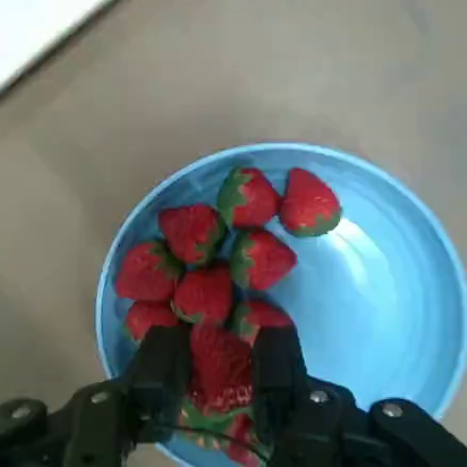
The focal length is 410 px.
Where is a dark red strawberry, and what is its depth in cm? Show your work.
Location: (311, 208)
Endpoints: (283, 199), (341, 212)
Size in pixels = √((341 − 283)² + (212 − 199)²) = 59 px
Actual size ≈ 2.9 cm
Distance = focal length × actual size ÷ size in pixels = 410 × 2.9 ÷ 59 = 20.2 cm
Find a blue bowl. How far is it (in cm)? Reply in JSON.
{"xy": [375, 297], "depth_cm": 23.2}
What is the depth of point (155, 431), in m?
0.11
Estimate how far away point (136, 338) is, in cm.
21.5
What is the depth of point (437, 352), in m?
0.22
